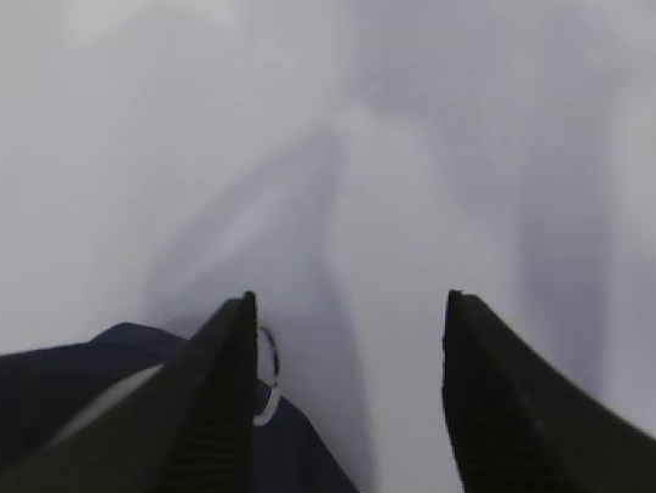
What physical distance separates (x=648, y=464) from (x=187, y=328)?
240 mm

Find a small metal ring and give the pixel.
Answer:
(268, 386)

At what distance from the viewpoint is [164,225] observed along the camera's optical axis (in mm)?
294

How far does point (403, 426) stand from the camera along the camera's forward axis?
257 mm

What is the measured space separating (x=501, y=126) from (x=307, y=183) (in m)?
0.093

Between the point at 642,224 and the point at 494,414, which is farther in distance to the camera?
the point at 642,224

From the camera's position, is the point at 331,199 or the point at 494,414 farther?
the point at 331,199

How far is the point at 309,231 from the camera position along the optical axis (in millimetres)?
277

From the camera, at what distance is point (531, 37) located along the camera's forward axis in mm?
265

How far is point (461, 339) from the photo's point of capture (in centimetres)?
10.5

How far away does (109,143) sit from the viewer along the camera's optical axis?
307 millimetres

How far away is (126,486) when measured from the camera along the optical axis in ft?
0.212

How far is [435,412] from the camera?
254 mm

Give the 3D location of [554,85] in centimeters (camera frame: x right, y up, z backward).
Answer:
(10.1, 7.2, -26.0)

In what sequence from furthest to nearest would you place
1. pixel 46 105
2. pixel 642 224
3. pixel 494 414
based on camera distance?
pixel 46 105, pixel 642 224, pixel 494 414

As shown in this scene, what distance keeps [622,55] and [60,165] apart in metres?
0.276

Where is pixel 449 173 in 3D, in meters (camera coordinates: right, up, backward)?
(0.055, 0.033, -0.266)

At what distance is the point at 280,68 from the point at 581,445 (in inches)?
9.97
